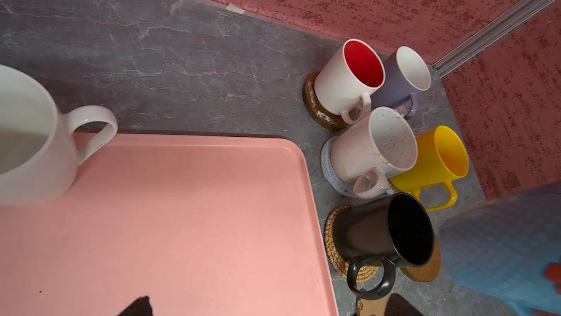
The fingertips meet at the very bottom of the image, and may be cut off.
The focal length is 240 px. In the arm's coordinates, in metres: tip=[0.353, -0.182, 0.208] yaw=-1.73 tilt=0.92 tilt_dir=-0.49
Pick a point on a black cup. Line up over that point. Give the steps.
Black cup: at (383, 234)
Going straight down, the gripper lands at: (195, 290)
Error right in the picture ≈ 0.190 m
Error up in the picture ≈ 0.052 m
Picture right, in the arm's axes = (cos(yaw), sin(yaw)) = (cos(-1.73), sin(-1.73)) = (-0.159, -0.987)
Picture up, in the arm's axes = (-sin(yaw), cos(yaw)) = (0.987, -0.159)
Move = error right × picture right + error up × picture up = 0.190 × (-0.159, -0.987) + 0.052 × (0.987, -0.159) = (0.021, -0.196) m
Goal = tip + move = (0.353, -0.182) + (0.021, -0.196) = (0.374, -0.378) m
Distance to move = √(0.021² + (-0.196)²) = 0.197 m
Lined up already (within 0.02 m)? 0.197 ≥ 0.02, so no
